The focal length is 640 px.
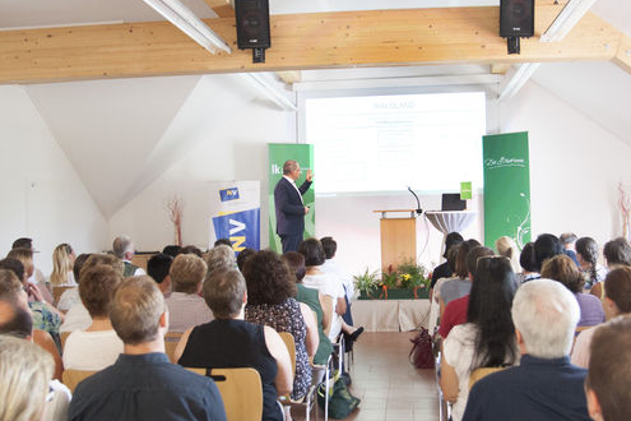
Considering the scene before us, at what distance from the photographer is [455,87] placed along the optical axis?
967 centimetres

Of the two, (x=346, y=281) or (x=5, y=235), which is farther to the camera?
(x=5, y=235)

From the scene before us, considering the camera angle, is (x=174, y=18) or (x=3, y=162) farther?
(x=3, y=162)

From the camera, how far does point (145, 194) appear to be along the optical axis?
10434 millimetres

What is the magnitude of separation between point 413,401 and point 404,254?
3433 millimetres

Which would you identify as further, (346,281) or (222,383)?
(346,281)

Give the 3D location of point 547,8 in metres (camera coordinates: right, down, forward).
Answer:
(2.15, -1.87, 5.63)

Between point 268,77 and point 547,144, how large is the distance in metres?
4.38

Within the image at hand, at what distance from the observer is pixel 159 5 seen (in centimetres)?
471

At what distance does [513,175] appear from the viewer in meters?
8.85

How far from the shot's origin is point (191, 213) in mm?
10321

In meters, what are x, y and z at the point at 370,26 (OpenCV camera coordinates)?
(0.53, -1.76, 5.97)

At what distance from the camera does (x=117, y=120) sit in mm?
8411

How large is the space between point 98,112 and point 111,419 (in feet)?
22.8

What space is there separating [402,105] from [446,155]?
0.98m

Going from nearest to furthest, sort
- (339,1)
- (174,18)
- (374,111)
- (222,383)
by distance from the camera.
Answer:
(222,383) < (174,18) < (339,1) < (374,111)

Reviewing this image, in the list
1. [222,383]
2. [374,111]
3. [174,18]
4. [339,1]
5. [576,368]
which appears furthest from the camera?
[374,111]

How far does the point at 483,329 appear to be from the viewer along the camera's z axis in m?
2.45

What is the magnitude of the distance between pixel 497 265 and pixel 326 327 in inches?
73.3

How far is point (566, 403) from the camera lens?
5.73 ft

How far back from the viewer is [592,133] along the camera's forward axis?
30.8ft

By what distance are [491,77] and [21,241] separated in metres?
7.04

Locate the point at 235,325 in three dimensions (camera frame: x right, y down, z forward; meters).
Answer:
(-0.31, 0.46, 2.60)
